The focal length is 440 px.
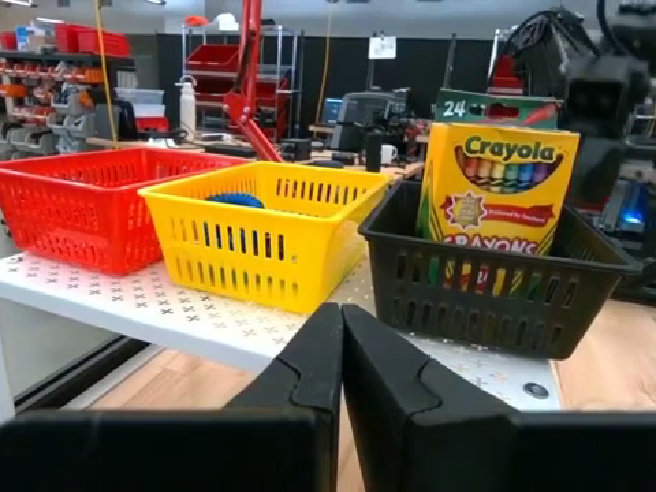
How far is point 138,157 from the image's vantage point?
379 mm

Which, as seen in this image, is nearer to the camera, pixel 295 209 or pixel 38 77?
pixel 295 209

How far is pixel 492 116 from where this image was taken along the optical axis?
0.262m

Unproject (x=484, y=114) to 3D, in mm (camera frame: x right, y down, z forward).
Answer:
(90, -76, 261)

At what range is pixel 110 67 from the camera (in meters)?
2.471

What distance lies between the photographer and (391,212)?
0.865ft

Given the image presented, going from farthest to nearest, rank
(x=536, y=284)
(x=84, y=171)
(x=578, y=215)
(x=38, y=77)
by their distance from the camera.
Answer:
(x=38, y=77)
(x=84, y=171)
(x=578, y=215)
(x=536, y=284)

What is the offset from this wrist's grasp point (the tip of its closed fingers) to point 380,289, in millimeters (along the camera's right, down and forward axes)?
(21, 0, 102)

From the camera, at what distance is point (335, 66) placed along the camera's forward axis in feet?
15.423

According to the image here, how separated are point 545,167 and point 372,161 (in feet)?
6.288

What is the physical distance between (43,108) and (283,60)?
2.699 metres

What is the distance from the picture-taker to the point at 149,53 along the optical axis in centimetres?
489.1

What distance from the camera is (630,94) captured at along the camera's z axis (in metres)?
0.391

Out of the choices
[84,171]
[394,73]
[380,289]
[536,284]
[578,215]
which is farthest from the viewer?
[394,73]

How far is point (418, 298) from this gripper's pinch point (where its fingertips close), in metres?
0.106

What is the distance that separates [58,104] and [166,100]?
0.657 m

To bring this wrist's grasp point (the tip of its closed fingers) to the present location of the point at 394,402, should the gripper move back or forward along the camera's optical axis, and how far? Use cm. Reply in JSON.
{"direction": "back", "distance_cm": 4.7}

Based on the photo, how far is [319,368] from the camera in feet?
0.234

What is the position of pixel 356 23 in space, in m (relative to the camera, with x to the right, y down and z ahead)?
(0.280, -2.283, 4.577)

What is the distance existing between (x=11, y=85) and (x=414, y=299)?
3.545 meters

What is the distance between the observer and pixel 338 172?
345 mm

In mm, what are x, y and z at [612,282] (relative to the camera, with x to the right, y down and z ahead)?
(113, 14, 181)

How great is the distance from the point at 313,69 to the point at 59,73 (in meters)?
2.796

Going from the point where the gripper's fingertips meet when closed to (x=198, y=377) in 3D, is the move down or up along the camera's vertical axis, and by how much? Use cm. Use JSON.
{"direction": "down", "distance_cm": 10.1}

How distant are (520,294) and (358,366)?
13.4cm

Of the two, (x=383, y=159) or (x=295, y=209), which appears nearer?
(x=295, y=209)
